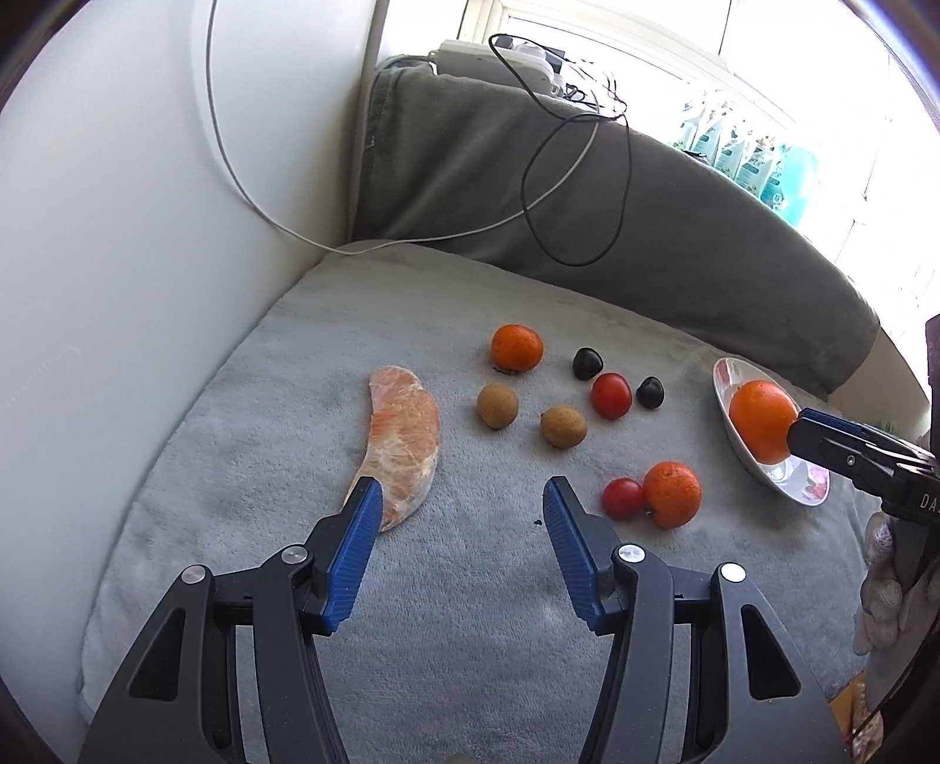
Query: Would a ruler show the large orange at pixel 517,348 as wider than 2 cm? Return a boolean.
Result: true
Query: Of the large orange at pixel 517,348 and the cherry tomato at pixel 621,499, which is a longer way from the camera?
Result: large orange
